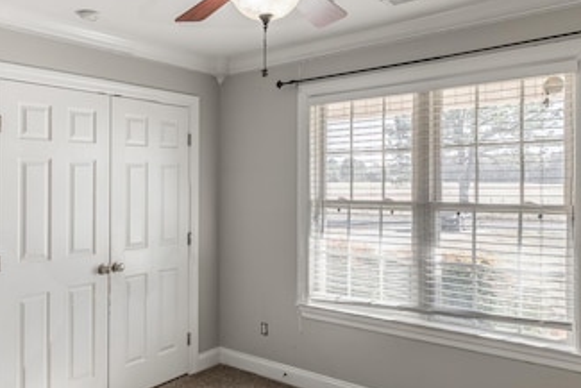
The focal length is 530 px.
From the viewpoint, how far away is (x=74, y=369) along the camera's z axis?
321 cm

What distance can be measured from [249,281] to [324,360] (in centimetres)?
84

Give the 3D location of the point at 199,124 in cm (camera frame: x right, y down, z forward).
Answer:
(-72, -54, 409)

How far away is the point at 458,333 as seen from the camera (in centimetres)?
310

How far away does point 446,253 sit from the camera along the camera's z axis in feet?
10.5

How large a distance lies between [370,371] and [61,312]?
1.99 meters

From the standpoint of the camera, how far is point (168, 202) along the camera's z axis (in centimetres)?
387

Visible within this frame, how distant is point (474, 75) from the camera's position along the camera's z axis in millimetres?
3062

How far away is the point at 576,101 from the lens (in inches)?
109

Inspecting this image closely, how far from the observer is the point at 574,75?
2783mm

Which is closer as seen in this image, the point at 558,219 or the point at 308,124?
the point at 558,219

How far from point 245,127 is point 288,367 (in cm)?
183

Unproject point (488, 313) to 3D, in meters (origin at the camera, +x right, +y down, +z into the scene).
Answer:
(1.09, 0.67, 3.02)

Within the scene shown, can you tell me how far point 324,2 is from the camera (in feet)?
7.01

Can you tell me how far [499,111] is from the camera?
2997 mm

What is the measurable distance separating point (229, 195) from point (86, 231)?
1.26 metres

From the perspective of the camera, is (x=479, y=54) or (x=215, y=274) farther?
(x=215, y=274)

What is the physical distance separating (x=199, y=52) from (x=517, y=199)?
2.40 meters

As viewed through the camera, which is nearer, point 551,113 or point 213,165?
point 551,113

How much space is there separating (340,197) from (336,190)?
56 mm

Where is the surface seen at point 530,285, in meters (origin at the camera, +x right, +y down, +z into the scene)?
(1.26, 0.49, 2.90)
